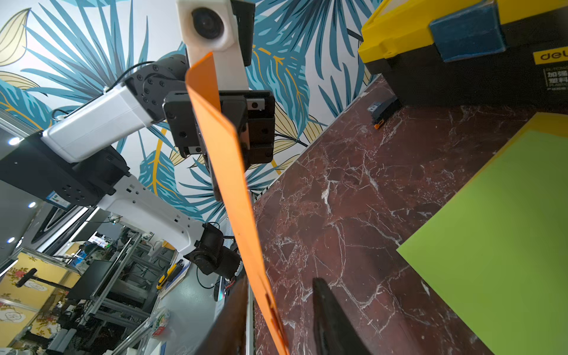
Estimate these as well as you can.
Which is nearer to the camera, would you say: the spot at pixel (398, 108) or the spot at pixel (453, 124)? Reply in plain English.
It's the spot at pixel (453, 124).
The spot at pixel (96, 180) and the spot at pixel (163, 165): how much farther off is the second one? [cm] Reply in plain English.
Just about 37.1 cm.
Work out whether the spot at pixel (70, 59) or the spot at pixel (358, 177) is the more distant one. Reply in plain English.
The spot at pixel (70, 59) is the more distant one.
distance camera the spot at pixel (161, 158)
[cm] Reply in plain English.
Estimated at 69.9 cm.
